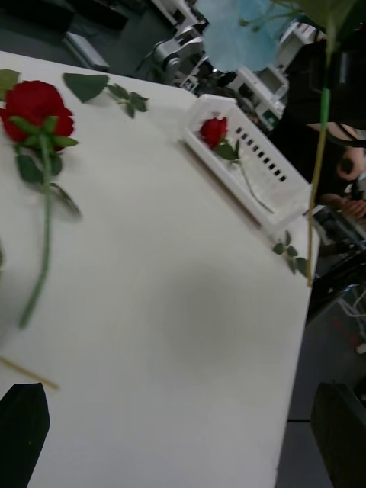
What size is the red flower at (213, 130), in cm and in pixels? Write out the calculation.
Physical size ≈ 8.5 cm
Endpoints: (204, 140), (226, 118)
Size in the image = √((226 - 204)² + (140 - 118)²) = 31 px
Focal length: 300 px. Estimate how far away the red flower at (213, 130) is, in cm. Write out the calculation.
Depth = focal length × physical size / size in the image = 300 × 8.5 / 31 = 82.3 cm
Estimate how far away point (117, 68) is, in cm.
292.9
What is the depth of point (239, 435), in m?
0.346
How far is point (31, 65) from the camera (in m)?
0.530
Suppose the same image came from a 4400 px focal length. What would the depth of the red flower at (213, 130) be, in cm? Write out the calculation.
Depth = focal length × physical size / size in the image = 4400 × 8.5 / 31 = 1206.5 cm
